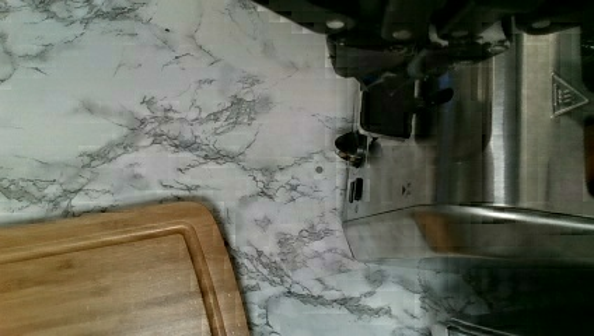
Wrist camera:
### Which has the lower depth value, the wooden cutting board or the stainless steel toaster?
stainless steel toaster

